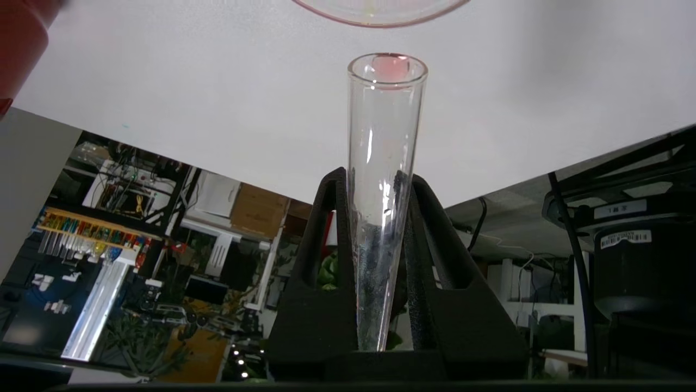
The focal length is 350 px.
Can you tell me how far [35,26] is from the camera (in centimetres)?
19.7

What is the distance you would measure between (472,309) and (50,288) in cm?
403.0

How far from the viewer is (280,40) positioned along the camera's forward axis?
20.5 cm

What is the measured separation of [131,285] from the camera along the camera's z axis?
2693 millimetres

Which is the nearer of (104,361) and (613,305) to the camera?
(613,305)

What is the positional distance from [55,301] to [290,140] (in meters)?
3.805

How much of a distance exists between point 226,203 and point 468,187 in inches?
98.94

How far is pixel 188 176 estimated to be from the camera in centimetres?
220.7

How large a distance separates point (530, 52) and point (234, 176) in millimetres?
383

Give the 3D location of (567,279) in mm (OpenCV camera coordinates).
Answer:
(1882, 727, 2938)

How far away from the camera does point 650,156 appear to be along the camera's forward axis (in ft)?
0.833

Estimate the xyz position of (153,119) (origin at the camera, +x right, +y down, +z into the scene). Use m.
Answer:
(-0.195, -0.075, 0.356)

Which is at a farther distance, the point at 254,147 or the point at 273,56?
the point at 254,147

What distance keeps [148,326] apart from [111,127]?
10.922ft

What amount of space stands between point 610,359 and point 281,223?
2383 mm

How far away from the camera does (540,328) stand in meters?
2.838

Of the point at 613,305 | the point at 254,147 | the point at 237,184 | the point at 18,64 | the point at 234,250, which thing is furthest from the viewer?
the point at 234,250

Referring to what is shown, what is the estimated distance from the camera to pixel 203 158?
43.0 centimetres

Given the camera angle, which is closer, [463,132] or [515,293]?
[463,132]

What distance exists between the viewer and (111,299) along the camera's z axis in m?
3.061

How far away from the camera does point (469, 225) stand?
103.87 inches

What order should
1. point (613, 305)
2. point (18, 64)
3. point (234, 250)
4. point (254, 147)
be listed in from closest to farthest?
point (18, 64), point (613, 305), point (254, 147), point (234, 250)

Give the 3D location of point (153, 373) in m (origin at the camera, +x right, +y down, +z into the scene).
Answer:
(-1.703, 1.602, 3.090)
